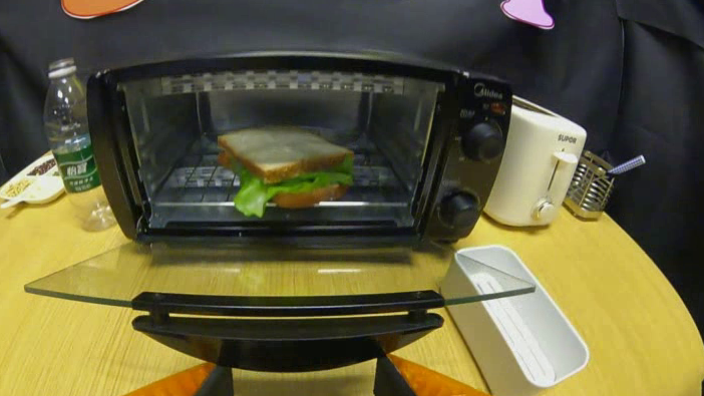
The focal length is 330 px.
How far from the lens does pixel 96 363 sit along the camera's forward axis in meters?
0.143

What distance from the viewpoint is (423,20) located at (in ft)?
1.822

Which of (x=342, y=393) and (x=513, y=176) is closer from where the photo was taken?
(x=342, y=393)

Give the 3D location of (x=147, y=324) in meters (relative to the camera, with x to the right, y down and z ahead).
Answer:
(-0.078, 0.054, 0.096)

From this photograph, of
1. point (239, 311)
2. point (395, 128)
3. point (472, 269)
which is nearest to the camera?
point (239, 311)

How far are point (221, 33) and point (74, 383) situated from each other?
2.103ft

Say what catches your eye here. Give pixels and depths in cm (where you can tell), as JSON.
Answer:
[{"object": "black electric oven", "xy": [294, 145], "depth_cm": 28.4}, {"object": "white tray", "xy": [514, 321], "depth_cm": 21.7}, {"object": "small dish", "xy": [25, 185]}, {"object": "wire basket", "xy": [590, 170]}, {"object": "water bottle", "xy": [73, 140]}, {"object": "white toaster", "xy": [535, 165], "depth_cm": 30.5}]

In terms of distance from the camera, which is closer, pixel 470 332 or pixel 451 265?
pixel 470 332

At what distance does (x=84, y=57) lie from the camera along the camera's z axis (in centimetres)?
42.8

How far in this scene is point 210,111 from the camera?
0.396m

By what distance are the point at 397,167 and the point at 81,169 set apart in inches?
12.50

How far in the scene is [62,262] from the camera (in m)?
0.221

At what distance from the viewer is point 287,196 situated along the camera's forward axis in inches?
9.73

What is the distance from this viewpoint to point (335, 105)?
42.7 centimetres

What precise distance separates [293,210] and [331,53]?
0.143 meters

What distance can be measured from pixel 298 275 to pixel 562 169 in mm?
307

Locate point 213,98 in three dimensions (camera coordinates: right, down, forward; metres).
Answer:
(-0.187, -0.162, 0.397)

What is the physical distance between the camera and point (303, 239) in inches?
10.31
